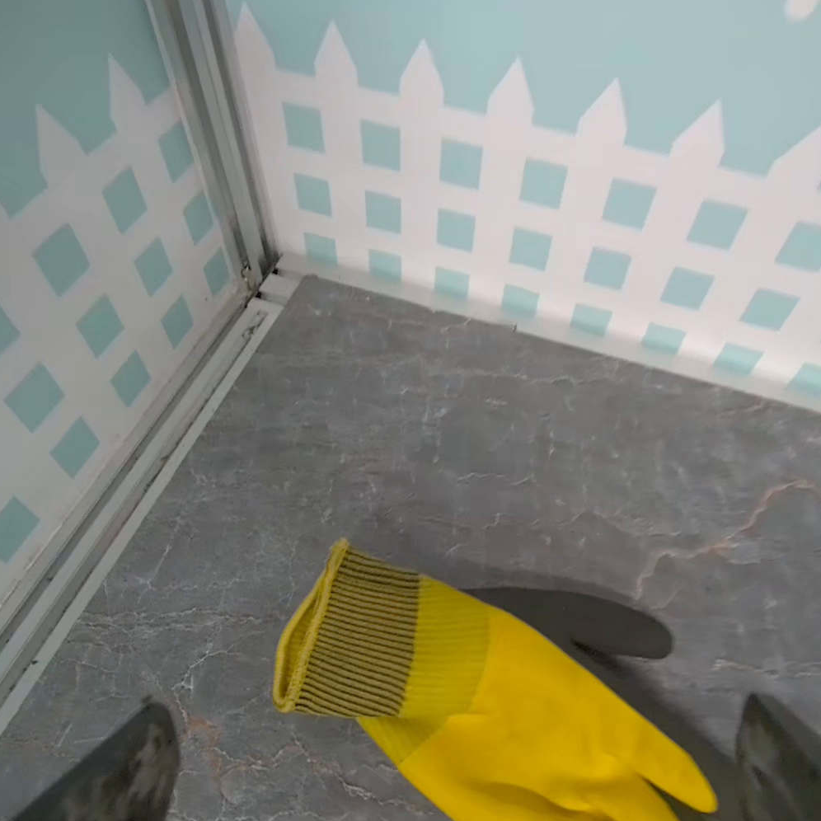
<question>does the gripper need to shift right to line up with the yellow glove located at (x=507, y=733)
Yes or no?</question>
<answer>Yes.</answer>
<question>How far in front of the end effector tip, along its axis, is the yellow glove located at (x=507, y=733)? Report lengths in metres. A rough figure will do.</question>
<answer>Looks like 0.11 metres.</answer>
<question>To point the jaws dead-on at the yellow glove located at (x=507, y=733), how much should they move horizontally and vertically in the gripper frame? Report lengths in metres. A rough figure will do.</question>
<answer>It's 0.03 metres right and 0.14 metres down.</answer>
